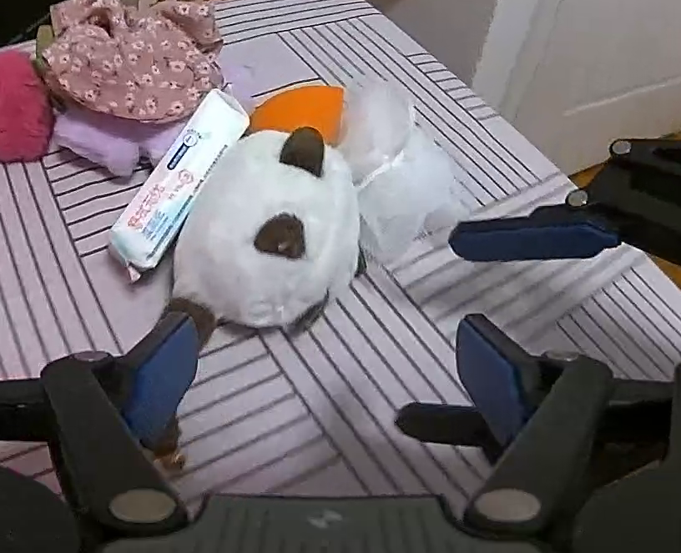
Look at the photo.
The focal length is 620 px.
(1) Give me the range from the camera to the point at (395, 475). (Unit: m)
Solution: 0.234 m
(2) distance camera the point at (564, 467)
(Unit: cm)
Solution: 7.4 cm
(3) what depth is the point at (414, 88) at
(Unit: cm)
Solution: 39.5 cm
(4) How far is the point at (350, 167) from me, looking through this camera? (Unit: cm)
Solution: 28.1 cm
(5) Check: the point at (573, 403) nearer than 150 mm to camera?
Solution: Yes
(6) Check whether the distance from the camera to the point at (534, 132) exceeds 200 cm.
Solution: No
